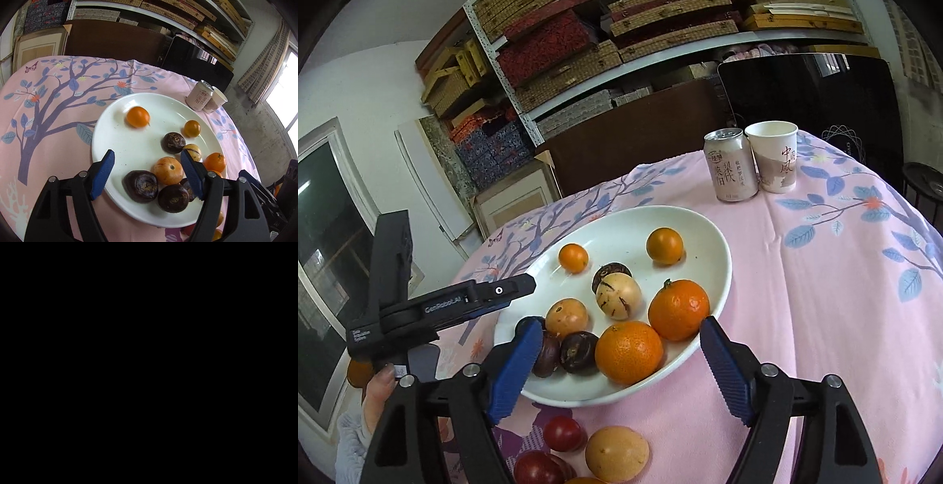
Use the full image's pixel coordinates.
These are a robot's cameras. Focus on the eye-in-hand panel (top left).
To grasp the blurred orange at (138, 116), the gripper must open about 4.2 centimetres.
The white plate at (115, 141) lies at a distance from the blurred orange at (138, 116) of about 5.5 centimetres.
